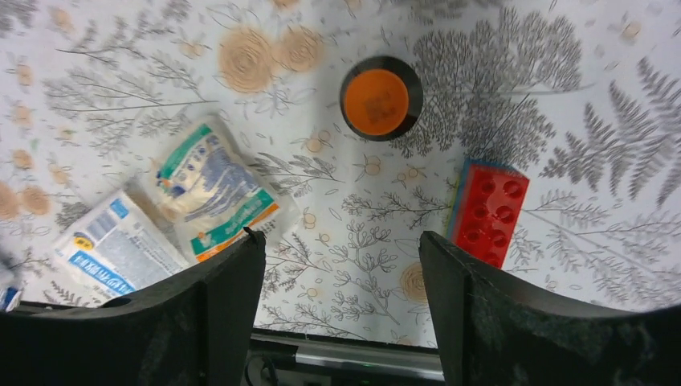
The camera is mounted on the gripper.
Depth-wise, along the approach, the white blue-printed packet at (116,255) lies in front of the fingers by 7.2 centimetres.
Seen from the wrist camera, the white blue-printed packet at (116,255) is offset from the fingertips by 19.8 centimetres left.
